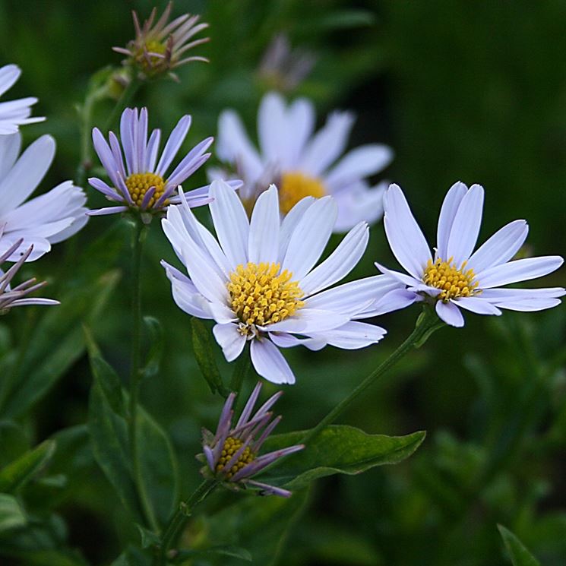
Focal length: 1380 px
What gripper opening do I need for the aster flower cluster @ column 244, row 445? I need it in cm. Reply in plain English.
It measures about 1.5 cm.
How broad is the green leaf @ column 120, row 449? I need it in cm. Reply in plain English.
Something like 1.2 cm.
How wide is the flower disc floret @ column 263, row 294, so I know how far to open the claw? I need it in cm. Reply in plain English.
It's about 1.2 cm across.
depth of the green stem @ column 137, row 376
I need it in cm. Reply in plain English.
I'd say 22.3 cm.
